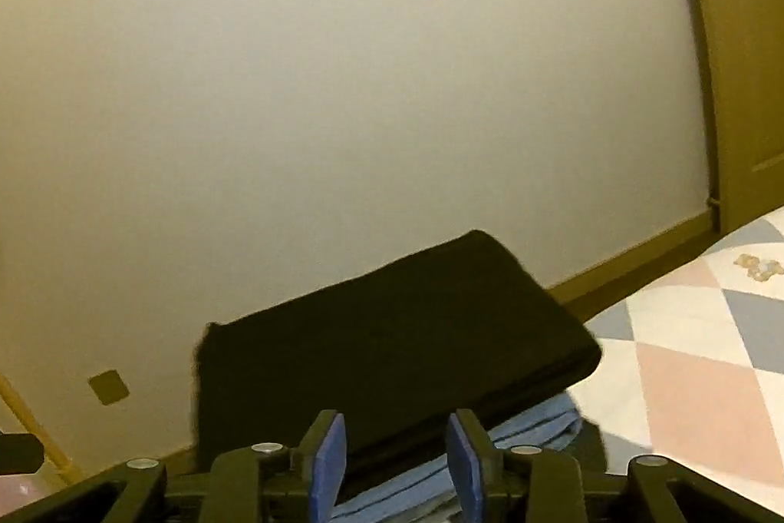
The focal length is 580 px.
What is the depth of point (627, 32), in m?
1.417
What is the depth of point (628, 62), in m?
1.457
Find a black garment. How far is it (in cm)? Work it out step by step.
Position in the image: (452, 326)
Edges: (198, 440), (564, 310)
Span in pixels = sqrt((564 - 198)**2 + (440 - 310)**2) = 388 px
Actual span ~ 28.4 cm
Distance from the camera = focal length * actual span / span in pixels = 580 * 28.4 / 388 = 42.5 cm
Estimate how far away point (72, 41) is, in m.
1.033
